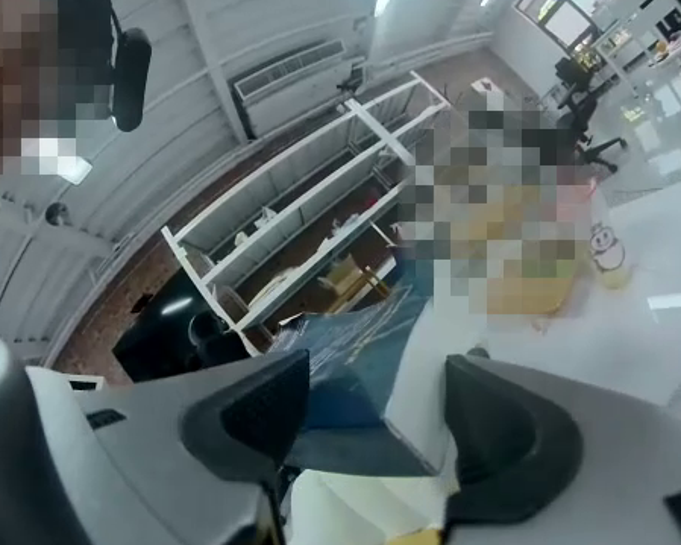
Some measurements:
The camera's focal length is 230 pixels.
Which of these two is further from the camera: the spot at [214, 193], the spot at [433, 64]?
A) the spot at [433, 64]
B) the spot at [214, 193]
A
the spot at [281, 110] further from lens than the spot at [463, 52]
A) No
B) Yes
A
At what distance from the camera does the spot at [232, 143] appear?
A) 167 centimetres
B) 239 centimetres
C) 117 centimetres
B
Measure how far the spot at [232, 143] and the spot at [433, 64] are from each other.
A) 2979 centimetres
B) 1440 centimetres
C) 696 centimetres
D) 336 centimetres
D
